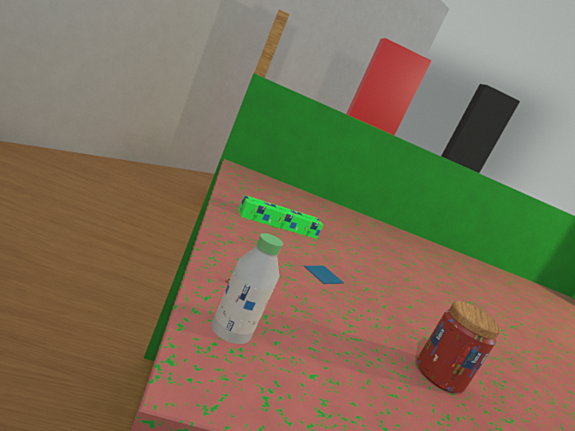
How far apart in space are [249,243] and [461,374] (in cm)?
43.4

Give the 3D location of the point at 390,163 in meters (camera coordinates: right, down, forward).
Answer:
(0.332, -0.167, 1.444)

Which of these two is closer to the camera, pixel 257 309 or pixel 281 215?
pixel 257 309

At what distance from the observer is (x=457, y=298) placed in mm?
1087

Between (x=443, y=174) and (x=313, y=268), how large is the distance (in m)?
0.779

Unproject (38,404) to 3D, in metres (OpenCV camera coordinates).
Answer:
(-0.710, 0.542, 1.298)

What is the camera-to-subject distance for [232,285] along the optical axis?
21.65 inches

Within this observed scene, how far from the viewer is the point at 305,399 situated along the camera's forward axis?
0.519 meters

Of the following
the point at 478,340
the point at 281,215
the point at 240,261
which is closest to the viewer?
the point at 240,261

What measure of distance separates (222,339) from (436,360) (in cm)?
32.3

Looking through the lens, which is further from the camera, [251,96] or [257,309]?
[251,96]

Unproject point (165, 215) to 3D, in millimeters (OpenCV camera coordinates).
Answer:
(-774, -3, 2869)

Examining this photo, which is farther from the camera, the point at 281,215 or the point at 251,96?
the point at 251,96

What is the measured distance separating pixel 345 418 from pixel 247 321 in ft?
0.524

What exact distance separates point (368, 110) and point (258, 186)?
1.598m

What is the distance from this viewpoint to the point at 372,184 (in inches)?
57.64

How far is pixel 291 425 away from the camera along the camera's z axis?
473 millimetres

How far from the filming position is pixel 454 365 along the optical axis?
647 mm

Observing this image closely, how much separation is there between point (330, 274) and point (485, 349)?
328 mm

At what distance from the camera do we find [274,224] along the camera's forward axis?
1.018 meters

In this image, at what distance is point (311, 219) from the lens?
105.3 cm

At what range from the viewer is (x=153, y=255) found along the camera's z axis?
92.21 inches

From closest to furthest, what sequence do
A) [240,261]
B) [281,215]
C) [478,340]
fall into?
[240,261]
[478,340]
[281,215]
